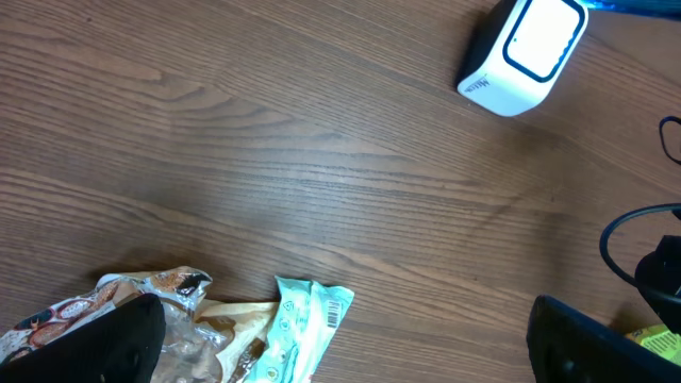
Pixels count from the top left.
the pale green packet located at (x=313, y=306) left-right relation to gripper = left
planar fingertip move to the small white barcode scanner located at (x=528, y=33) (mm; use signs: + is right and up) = [196, 64]
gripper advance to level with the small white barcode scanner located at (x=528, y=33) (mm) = 330
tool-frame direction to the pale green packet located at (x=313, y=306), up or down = down
